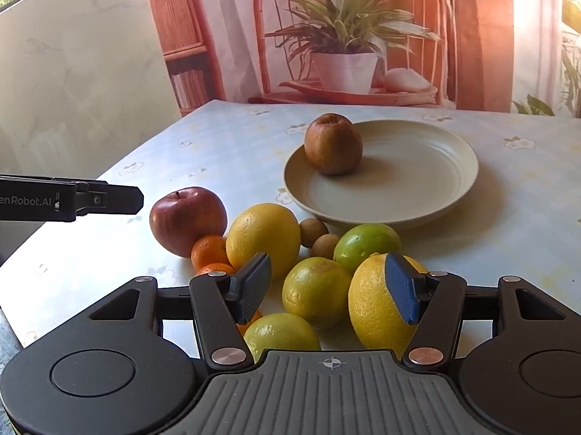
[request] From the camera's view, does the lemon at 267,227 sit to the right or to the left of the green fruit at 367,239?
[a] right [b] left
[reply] b
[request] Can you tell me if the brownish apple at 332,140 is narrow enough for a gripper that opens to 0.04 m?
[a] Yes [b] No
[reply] b
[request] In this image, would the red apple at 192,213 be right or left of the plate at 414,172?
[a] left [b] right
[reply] a
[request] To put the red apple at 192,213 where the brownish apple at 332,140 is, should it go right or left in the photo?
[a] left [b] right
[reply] b
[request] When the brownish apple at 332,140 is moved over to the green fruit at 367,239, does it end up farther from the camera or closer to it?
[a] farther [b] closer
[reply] b
